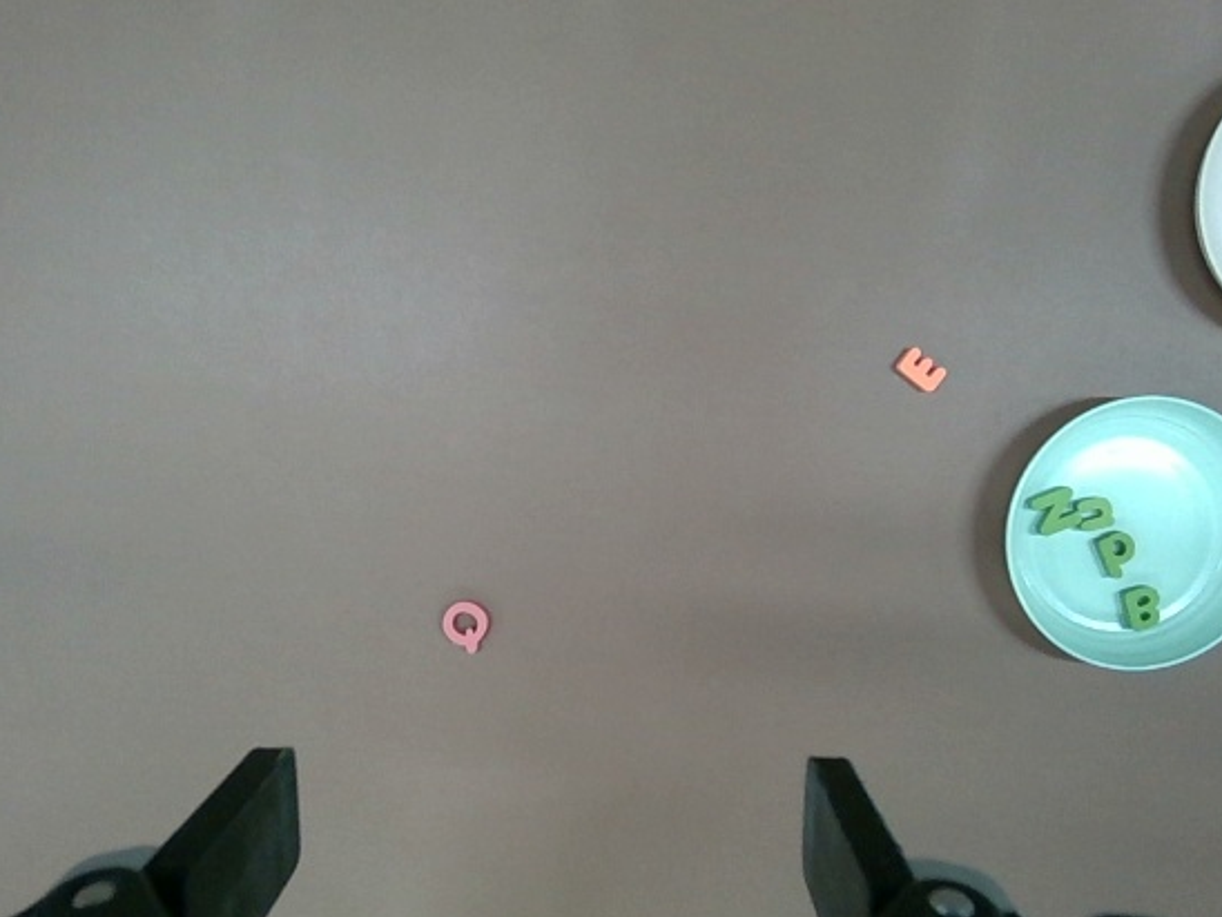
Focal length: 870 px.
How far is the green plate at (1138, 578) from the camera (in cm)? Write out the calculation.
Physical size ≈ 19.6 cm
Opposite edges: (1143, 398), (1143, 668)
Size in pixels = 668 − 398 = 270 px
Depth = focal length × physical size / size in pixels = 870 × 19.6 / 270 = 63.2 cm
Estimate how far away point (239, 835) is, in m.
0.127
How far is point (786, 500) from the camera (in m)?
0.632
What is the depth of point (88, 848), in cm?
65.5
